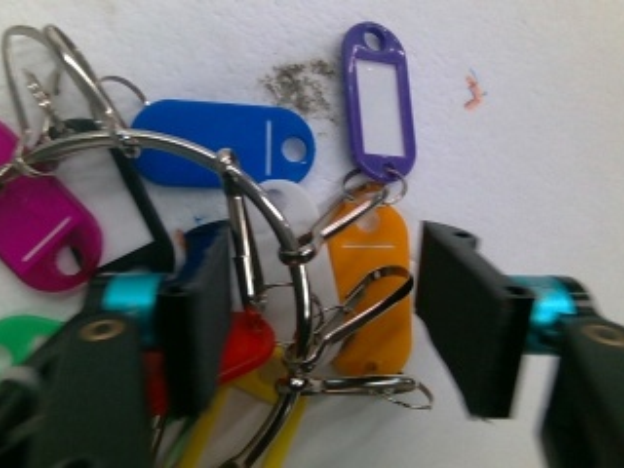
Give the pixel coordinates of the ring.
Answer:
[262,209]

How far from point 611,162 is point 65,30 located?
171mm

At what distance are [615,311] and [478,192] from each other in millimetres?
61

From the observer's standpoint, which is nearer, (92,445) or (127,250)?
(92,445)

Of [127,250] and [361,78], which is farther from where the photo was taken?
[361,78]

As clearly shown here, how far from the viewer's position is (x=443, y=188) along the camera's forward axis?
0.128 m

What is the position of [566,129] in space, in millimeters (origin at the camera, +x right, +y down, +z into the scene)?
(83, -34, 144)

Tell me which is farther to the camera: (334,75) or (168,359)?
(334,75)

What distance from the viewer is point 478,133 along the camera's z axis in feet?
0.438

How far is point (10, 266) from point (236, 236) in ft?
0.171

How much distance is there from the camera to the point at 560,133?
14.3 centimetres

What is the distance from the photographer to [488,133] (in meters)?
0.135

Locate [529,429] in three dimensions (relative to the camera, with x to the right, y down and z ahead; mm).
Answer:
(63, 57, 126)

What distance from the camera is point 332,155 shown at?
0.119 m

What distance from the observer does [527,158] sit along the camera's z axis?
13.8 cm

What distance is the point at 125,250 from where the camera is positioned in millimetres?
101

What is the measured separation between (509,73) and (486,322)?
0.103 metres

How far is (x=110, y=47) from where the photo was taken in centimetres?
10.6
